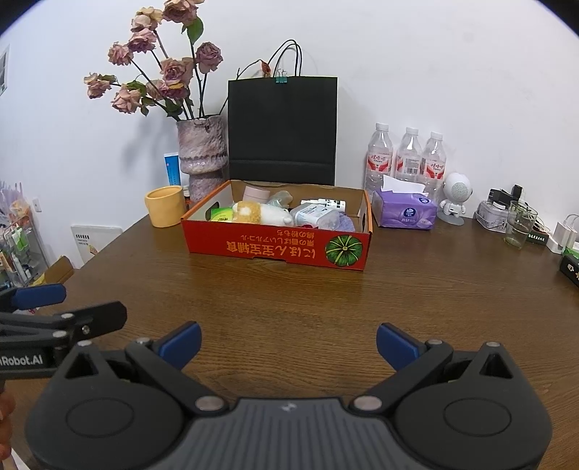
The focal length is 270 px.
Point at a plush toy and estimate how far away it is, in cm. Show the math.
Pixel: (246, 211)
Edge pixels: (233, 210), (290, 216)
Apparent span = √((290 − 233)² + (216 − 210)²) = 57 px
Physical span ≈ 10.9 cm
Distance from the camera = focal length × physical span ÷ apparent span = 270 × 10.9 ÷ 57 = 51.6 cm
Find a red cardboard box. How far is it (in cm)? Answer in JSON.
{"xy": [330, 248], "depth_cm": 42.6}
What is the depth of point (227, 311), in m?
0.361
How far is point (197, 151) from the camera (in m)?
0.611
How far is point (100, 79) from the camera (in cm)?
43.4
